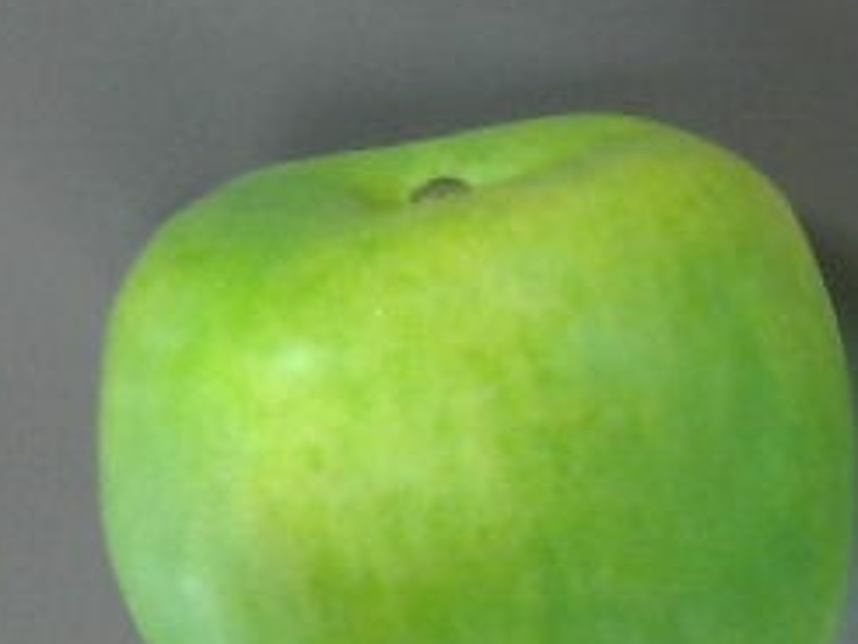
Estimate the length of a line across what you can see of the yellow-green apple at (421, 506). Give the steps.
True size ≈ 7.7 cm
Opposite edges: (108, 559), (854, 434)
Apparent size = √((854 − 108)² + (559 − 434)²) = 756 px
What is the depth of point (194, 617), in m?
0.152
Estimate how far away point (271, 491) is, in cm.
14.6
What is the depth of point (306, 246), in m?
0.154
